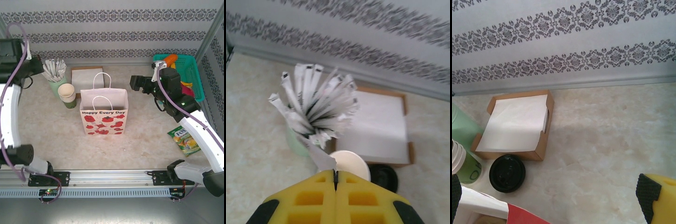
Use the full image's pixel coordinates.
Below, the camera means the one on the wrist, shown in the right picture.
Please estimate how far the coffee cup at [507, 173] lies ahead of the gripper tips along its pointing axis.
0.288 metres
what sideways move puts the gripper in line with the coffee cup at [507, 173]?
Left 0.103 metres
